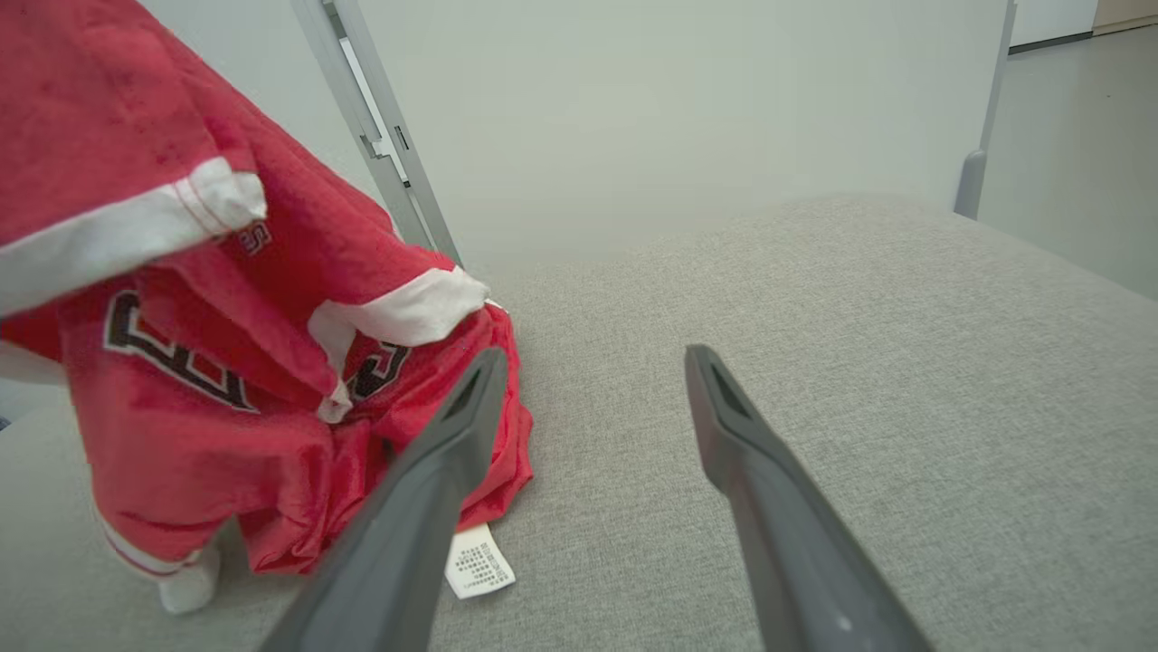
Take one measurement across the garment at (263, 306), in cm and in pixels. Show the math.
True size: about 18.9 cm
Edge pixels: (258, 109), (270, 570)
Apparent size = sqrt((270 - 258)^2 + (570 - 109)^2) = 461 px
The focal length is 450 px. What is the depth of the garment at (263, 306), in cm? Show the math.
Depth = focal length * true size / apparent size = 450 * 18.9 / 461 = 18.4 cm
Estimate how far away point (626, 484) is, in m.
0.21
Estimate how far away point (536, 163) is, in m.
0.71
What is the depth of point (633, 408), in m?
0.25
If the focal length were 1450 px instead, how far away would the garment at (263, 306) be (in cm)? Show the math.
Depth = focal length * true size / apparent size = 1450 * 18.9 / 461 = 59.4 cm
